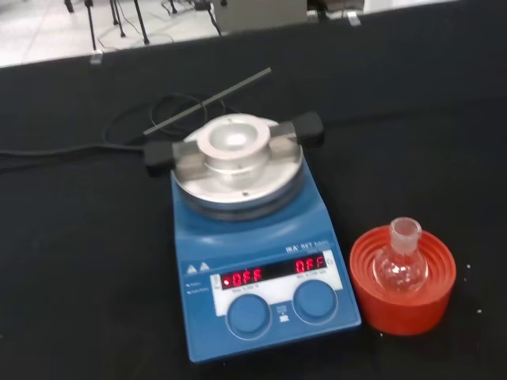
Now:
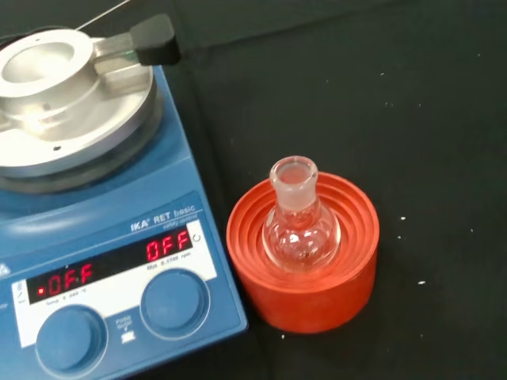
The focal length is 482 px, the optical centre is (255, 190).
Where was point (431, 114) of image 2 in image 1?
[492, 194]
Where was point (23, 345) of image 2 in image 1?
[218, 314]
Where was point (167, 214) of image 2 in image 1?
[310, 243]
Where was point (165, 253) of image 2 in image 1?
[308, 269]
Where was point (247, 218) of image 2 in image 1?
[361, 253]
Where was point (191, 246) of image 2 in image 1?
[326, 266]
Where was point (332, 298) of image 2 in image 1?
[420, 311]
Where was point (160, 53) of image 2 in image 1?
[312, 139]
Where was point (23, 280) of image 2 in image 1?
[217, 274]
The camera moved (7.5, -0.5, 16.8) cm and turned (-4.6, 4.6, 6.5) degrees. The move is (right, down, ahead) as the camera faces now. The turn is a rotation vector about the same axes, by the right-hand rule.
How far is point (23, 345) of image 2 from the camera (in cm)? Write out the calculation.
In image 1: (218, 314)
Lens distortion: small
Without the rotation = (218, 314) rotated by (4.6, -4.6, -6.5) degrees = (192, 280)
Shift in x = 192 - 23 = 169 px
Pixels from centre = 192 - 255 = -63 px
Depth = (focal length · move right - pixels from centre · move ahead) / shift = (482 · 7.5 - (-63) · 16.8) / 169 = (3615 - (-1058.4)) / 169 = 4673.4 / 169 = 27.7 cm
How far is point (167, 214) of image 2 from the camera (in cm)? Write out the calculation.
In image 1: (310, 243)
Lens distortion: small
Without the rotation = (310, 243) rotated by (4.6, -4.6, -6.5) degrees = (274, 200)
Shift in x = 274 - 167 = 107 px
Pixels from centre = 274 - 255 = 19 px
Depth = (focal length · move right - pixels from centre · move ahead) / shift = (482 · 7.5 - 19 · 16.8) / 107 = (3615 - 319.2) / 107 = 3295.8 / 107 = 30.8 cm
